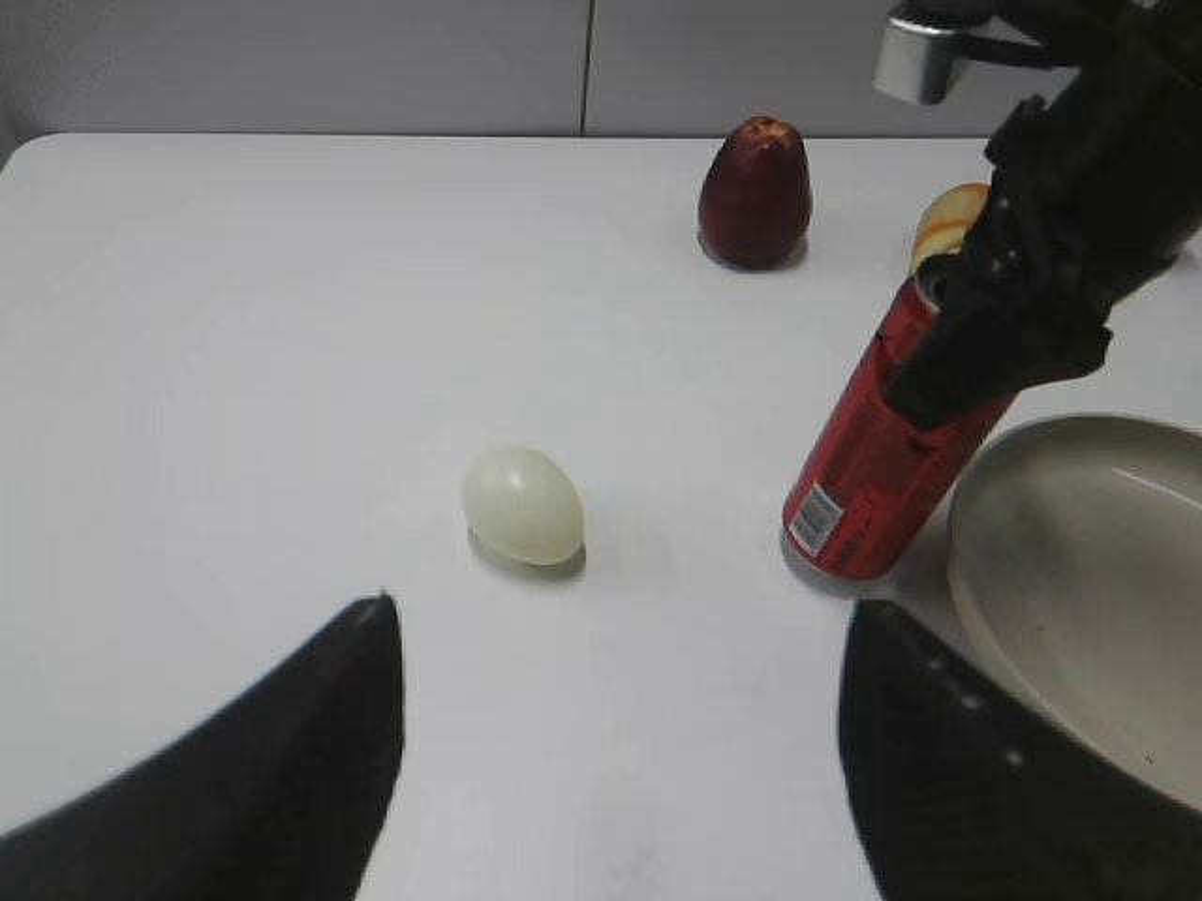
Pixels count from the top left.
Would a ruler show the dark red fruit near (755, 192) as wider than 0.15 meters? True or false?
false
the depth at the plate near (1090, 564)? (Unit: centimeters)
From the viewpoint of this photo, the plate near (1090, 564) is 40.0 centimeters away.
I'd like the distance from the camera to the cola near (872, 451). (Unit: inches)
From the viewpoint of this photo, the cola near (872, 451) is 13.3 inches away.
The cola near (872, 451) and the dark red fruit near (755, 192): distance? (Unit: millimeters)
The straight-line distance between the cola near (872, 451) and the dark red fruit near (755, 192) is 225 millimeters.
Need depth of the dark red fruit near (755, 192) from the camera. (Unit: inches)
In camera coordinates, the dark red fruit near (755, 192) has a depth of 20.3 inches.
